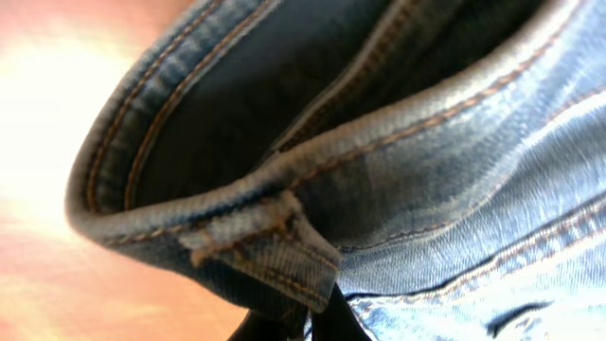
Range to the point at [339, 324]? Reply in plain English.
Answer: The point at [339, 324] sits about 6 cm away.
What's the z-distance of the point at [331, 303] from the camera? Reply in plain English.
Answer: The point at [331, 303] sits about 7 cm away.
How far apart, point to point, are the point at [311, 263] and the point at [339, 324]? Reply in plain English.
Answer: I get 2 cm.
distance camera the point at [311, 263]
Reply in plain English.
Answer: Its depth is about 8 cm.
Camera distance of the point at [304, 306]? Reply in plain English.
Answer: Looks like 7 cm.
